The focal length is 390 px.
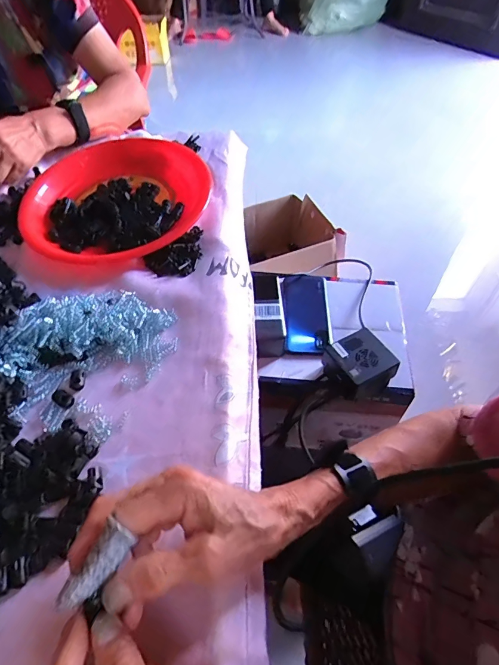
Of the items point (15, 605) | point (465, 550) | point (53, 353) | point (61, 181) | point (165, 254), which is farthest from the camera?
point (61, 181)

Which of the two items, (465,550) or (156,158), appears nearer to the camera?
(465,550)

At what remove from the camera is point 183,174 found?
57.5cm

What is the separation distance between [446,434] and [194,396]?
0.781 feet

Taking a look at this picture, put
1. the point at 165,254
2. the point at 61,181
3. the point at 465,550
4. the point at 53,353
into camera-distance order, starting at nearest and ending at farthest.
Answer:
1. the point at 465,550
2. the point at 53,353
3. the point at 165,254
4. the point at 61,181

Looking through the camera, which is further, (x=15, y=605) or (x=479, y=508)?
(x=479, y=508)

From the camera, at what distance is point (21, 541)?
297 millimetres

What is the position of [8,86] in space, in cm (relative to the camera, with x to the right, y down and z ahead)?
(-46.1, -46.9, 74.9)

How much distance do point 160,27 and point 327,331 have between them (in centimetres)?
241.2

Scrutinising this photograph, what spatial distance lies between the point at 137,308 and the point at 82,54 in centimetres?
56.8

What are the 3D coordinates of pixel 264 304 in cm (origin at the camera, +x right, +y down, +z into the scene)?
(2.3, -4.2, 59.5)

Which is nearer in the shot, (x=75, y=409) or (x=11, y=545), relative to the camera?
(x=11, y=545)

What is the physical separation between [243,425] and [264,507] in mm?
114

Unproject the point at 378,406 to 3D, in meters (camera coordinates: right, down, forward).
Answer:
(0.193, 0.111, 0.585)

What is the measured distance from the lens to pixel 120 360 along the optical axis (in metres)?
0.402

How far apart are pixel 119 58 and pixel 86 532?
2.560 feet

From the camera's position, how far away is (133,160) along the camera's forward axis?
60.4 cm

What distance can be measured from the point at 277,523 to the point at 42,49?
892 mm

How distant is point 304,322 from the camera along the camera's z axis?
634 mm

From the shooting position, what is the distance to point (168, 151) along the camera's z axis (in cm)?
60.3

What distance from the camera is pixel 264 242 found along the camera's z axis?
1.263 meters

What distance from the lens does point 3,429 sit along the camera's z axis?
1.174 ft

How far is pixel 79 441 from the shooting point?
344 mm
